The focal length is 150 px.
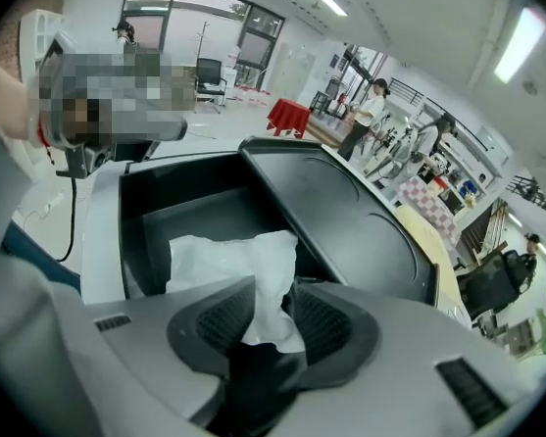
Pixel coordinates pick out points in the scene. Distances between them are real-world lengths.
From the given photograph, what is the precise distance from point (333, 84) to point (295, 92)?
1.820 meters

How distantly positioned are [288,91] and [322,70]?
1.480 m

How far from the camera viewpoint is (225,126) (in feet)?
7.225

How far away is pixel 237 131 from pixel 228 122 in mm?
385

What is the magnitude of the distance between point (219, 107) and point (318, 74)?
3097 mm

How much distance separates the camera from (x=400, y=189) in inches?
52.42

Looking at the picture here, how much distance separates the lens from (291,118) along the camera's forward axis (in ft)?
6.220

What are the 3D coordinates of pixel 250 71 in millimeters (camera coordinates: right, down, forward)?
(-618, -3942, 2847)

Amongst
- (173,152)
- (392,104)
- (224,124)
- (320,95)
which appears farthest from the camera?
(392,104)

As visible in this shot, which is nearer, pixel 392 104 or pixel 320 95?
pixel 320 95

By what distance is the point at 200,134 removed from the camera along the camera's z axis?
190.6 cm

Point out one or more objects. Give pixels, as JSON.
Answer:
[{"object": "box floor", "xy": [190, 215]}, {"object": "tissue", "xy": [213, 256]}]

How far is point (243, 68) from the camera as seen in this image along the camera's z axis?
2.704 m

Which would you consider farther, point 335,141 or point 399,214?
point 335,141

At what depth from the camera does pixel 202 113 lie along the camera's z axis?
2.327 metres

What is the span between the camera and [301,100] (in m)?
3.538

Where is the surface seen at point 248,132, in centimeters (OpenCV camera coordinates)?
(-42.4, -146.4, 226.7)

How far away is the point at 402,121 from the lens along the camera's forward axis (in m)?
4.740
